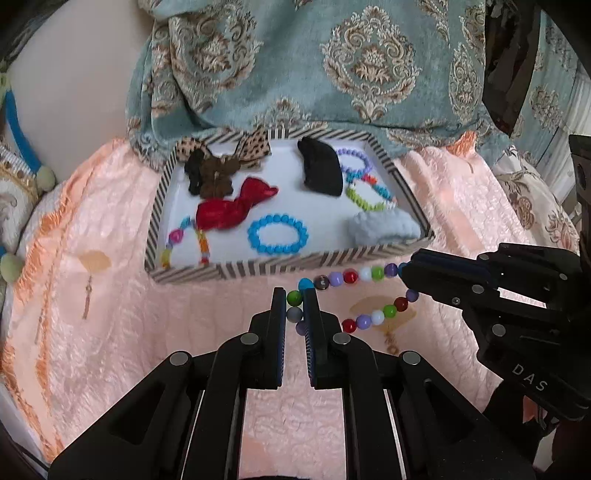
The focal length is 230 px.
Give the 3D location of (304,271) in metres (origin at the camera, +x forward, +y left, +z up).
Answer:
(0.240, -0.012, -0.032)

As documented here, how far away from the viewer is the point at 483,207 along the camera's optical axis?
33.4 centimetres

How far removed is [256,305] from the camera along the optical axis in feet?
0.704

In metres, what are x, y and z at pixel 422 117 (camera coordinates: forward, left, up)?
(0.388, -0.286, 0.276)

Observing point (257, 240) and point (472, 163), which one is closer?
point (257, 240)

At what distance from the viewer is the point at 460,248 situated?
0.794 feet

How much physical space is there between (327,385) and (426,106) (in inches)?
21.21

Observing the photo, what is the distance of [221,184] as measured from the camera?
0.282m

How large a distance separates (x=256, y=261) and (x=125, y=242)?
20.0 cm

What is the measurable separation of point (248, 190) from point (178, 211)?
3.78 inches

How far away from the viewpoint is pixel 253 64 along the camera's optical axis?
29.0 centimetres

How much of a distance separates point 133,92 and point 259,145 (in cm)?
26.0

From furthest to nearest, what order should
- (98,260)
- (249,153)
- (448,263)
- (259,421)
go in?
(249,153)
(98,260)
(259,421)
(448,263)

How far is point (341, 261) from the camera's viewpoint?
9.37 inches

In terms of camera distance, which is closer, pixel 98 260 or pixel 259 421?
pixel 259 421

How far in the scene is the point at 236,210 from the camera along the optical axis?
25.1cm

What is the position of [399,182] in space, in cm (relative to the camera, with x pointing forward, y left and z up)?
(29.9, -15.5, 8.7)

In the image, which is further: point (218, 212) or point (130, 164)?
point (130, 164)

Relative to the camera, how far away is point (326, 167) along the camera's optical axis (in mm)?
296

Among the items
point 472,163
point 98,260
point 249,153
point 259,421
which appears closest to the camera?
point 259,421

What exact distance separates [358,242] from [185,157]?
0.265m

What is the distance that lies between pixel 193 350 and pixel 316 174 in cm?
25.0

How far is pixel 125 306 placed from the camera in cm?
17.5
